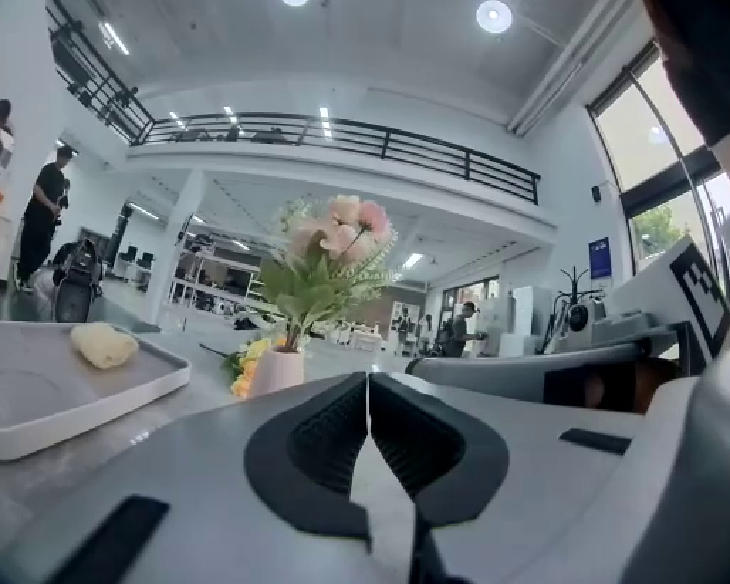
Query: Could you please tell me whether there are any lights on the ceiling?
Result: Yes, there are lights on the ceiling.
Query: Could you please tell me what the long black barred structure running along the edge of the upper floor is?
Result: It is a railing.
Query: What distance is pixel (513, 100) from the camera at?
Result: About 2.35 metres
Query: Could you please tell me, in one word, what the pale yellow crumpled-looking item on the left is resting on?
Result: Tray
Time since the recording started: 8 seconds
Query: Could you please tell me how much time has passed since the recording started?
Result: 8 seconds
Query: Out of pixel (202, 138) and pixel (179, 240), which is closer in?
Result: Pixel (179, 240)
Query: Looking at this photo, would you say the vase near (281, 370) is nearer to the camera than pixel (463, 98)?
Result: Yep
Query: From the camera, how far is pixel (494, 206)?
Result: About 2.33 metres
